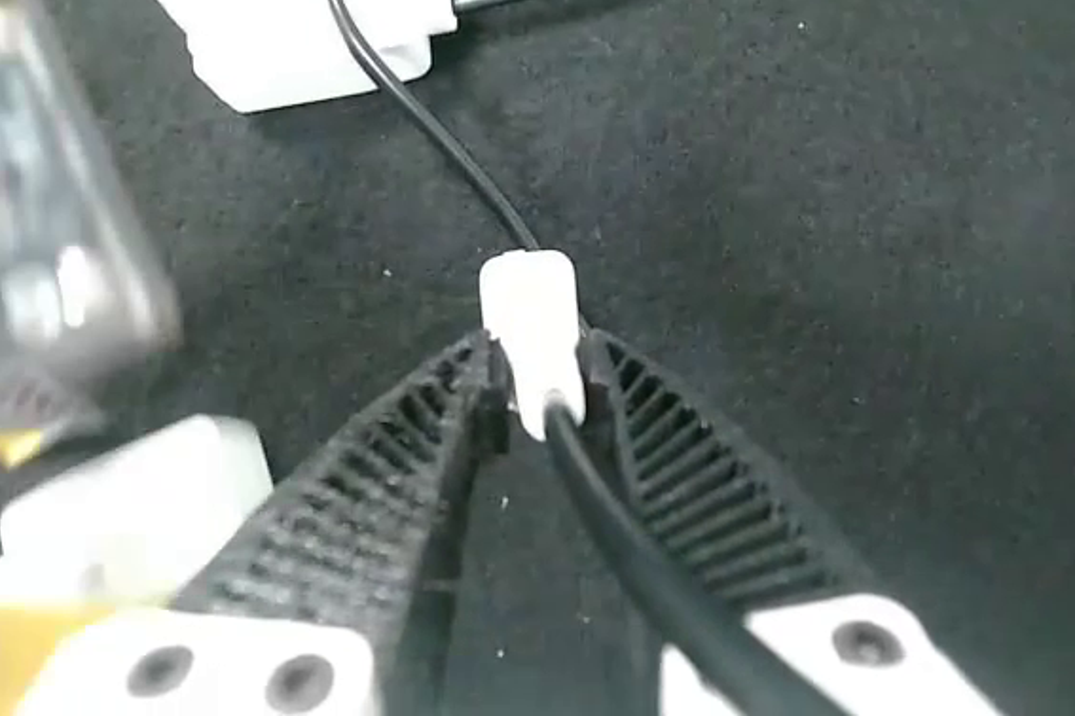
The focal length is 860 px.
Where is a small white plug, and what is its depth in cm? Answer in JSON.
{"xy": [537, 304], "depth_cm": 13.3}
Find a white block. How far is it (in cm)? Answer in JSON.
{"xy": [296, 17], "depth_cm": 18.2}
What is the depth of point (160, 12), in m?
0.212
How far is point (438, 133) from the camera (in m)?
0.188
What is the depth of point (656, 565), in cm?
8.6
